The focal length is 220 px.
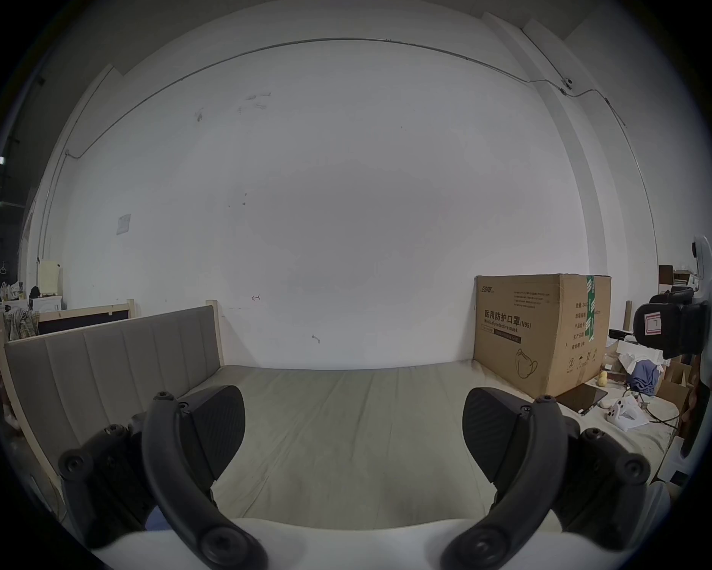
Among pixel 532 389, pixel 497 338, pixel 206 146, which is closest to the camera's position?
pixel 532 389

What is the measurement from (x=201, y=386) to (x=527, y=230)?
6.927 feet

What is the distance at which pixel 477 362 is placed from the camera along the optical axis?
105.7 cm

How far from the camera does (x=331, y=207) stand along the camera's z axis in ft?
3.655

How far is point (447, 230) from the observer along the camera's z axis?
1135 millimetres

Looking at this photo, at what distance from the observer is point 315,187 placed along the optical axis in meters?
1.109

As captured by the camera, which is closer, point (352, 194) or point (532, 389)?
point (532, 389)

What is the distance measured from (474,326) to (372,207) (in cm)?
90.9

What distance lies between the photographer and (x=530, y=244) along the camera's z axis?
45.14 inches

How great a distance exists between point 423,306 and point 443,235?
415 millimetres

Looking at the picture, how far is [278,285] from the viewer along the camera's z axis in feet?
3.642

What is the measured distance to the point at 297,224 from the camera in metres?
1.109

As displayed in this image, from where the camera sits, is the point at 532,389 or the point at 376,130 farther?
the point at 376,130

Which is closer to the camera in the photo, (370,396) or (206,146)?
(370,396)

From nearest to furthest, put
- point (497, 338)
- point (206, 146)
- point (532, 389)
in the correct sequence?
point (532, 389) < point (497, 338) < point (206, 146)

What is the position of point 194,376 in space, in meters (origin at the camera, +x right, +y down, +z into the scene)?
(-0.766, 0.432, 0.779)

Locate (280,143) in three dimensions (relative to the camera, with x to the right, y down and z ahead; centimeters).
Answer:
(-46.2, -87.5, 109.4)

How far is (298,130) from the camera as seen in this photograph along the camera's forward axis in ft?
3.598

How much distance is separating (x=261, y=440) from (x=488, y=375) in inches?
40.03

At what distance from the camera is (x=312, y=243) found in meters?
1.114

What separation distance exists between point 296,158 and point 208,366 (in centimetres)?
126.2

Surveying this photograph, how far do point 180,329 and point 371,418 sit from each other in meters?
0.871

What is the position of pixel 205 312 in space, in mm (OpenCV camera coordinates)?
(-794, 143, 952)
